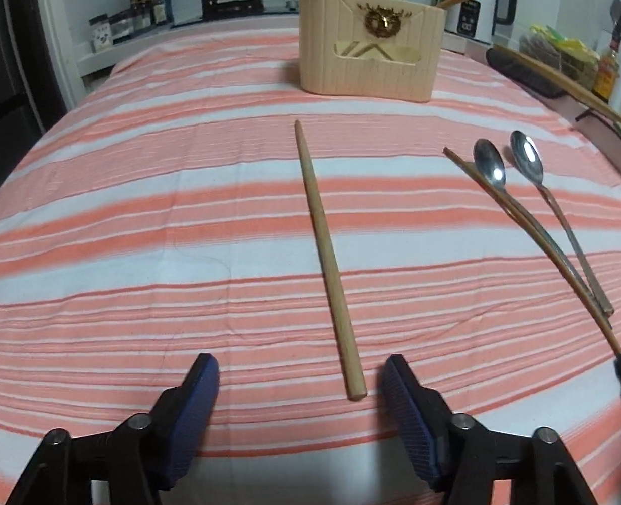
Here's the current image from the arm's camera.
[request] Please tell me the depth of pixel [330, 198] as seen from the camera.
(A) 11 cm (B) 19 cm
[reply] B
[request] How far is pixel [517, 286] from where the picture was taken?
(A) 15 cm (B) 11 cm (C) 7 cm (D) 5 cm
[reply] A
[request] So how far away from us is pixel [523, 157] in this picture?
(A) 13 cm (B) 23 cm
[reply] B
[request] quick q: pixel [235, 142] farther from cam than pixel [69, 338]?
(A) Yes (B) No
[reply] A
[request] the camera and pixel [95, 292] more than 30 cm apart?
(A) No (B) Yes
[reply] A
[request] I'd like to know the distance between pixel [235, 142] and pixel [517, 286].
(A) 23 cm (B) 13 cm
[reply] A
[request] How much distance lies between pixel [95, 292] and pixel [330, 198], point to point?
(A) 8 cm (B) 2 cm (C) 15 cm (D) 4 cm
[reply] C
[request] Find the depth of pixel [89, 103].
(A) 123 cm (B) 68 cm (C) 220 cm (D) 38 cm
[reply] D
